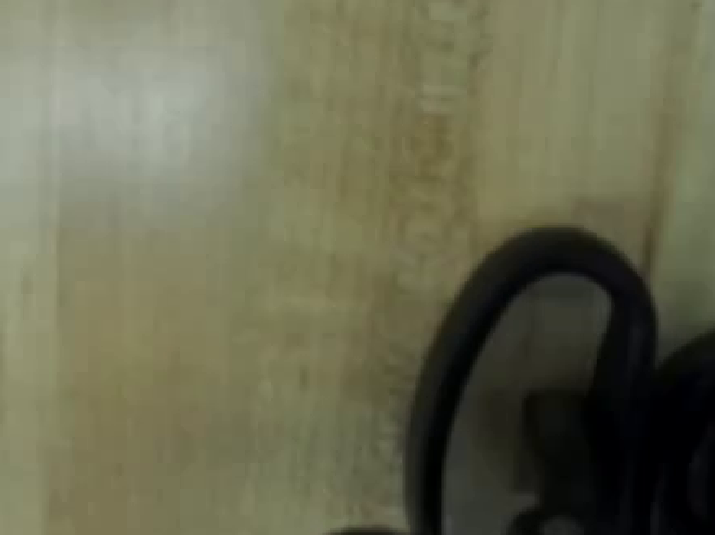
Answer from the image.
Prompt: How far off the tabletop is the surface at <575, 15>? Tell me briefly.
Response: Measured up from the tabletop, the surface at <575, 15> is at 0.0 in.

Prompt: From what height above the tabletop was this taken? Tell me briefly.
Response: The lens's height over the tabletop is 6.1 in.

